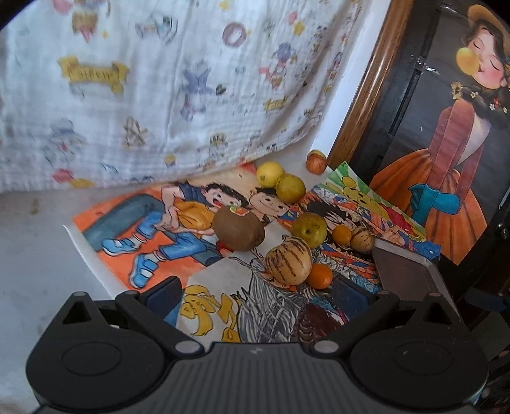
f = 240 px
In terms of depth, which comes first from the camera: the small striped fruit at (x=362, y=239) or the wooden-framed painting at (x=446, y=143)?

It looks like the small striped fruit is nearer.

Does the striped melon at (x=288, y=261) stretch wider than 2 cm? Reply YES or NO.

YES.

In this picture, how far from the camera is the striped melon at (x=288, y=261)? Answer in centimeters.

Maybe 24.0 cm.

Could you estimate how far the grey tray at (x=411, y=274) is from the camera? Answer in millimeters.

Approximately 377 mm.

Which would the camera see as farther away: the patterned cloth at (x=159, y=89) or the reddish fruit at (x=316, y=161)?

Probably the reddish fruit.

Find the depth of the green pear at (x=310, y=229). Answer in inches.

Looks like 12.1 in.

